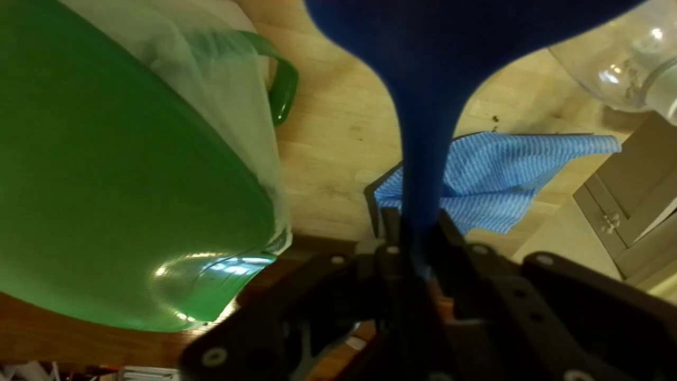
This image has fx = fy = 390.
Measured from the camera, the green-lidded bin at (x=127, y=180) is 0.221 metres away.
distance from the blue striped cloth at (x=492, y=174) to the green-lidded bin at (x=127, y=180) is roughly 0.429 metres
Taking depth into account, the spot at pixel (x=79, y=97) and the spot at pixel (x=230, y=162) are 0.078 metres apart.
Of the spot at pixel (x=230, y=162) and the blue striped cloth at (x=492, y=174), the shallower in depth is the spot at pixel (x=230, y=162).
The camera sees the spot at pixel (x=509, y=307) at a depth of 0.092 metres.
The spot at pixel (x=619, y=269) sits 1.013 metres from the camera.
